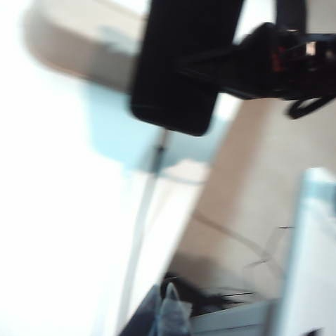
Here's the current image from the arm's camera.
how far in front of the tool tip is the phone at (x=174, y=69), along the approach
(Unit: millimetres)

220 mm in the pointing direction.

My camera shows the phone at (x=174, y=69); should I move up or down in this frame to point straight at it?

Go up to aim at the phone at (x=174, y=69).

